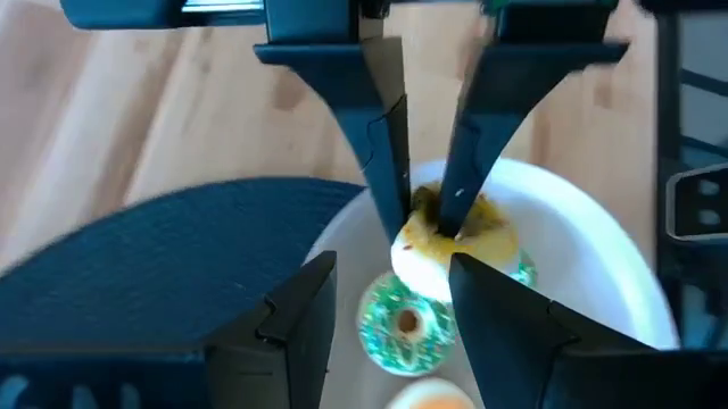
Find the distance between the surface at (311, 208) and the camera. Answer in metres.
0.208 m.
Am I right that the surface at (514, 358) is closer to the camera than the surface at (29, 160), or not?
Yes.
Of the two, the surface at (67, 32) and the surface at (702, 84), which one is farther back?
The surface at (702, 84).
